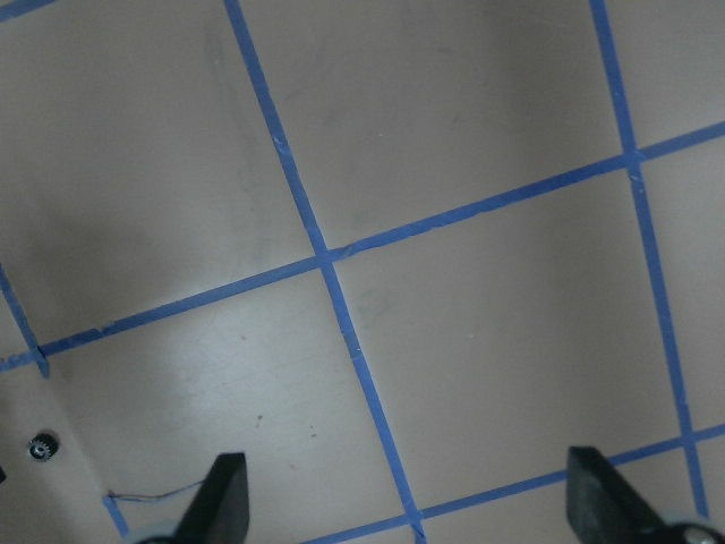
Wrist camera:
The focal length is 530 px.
How far to the side of the end effector does the small black toothed bearing gear at x=43, y=447 lie?
28.4 centimeters to the left
would 10 centimeters of forward travel leave the gripper short of the small black toothed bearing gear at x=43, y=447
(Y/N)
Y
